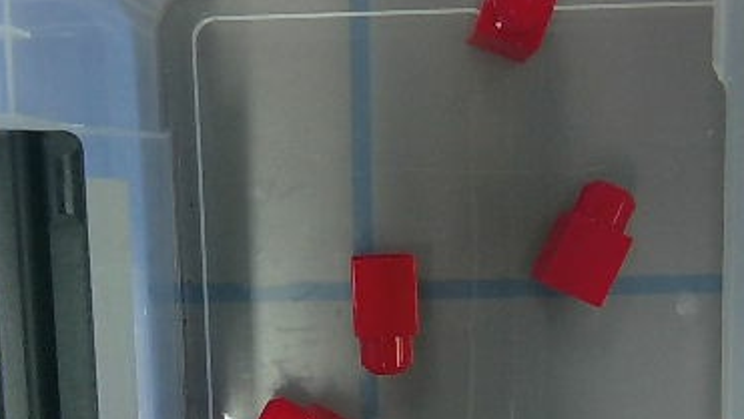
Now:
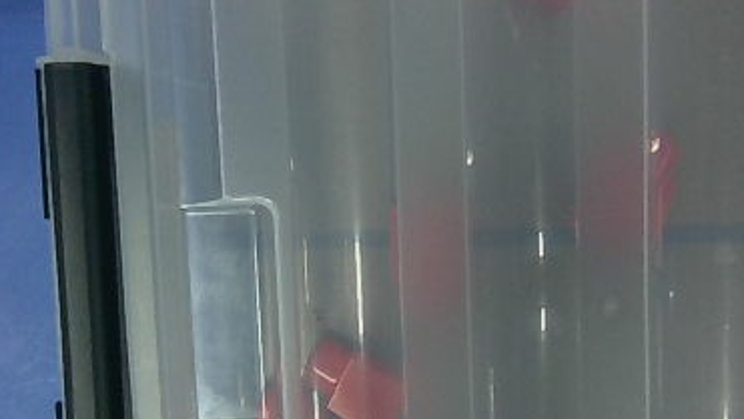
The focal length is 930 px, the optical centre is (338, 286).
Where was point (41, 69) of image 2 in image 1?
out of view
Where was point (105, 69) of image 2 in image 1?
[42, 134]
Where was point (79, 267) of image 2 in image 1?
[15, 342]
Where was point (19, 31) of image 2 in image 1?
out of view
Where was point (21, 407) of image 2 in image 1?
out of view
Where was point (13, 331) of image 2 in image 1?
out of view
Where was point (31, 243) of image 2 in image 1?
out of view
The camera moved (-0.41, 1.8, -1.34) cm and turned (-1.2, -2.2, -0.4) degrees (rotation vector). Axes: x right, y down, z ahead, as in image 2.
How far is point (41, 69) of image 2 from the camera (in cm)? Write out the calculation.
In image 1: out of view, so can't triangulate
Estimated depth ≈ 32.0 cm
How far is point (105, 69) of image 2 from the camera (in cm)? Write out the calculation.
In image 1: (42, 134)
Lens distortion: small
Corrected for the turn = (42, 134) rotated by (1.2, 2.2, 0.4) degrees = (81, 114)
Shift in y = 114 - 69 = 45 px
Pixels from centre = 114 - 286 = -172 px
Depth = (focal length * move down - pixels from centre * move ahead) / shift = (930 * 1.8 - (-172) * (-1.34)) / 45 = (1674 - 230.48) / 45 = 1443.52 / 45 = 32.1 cm
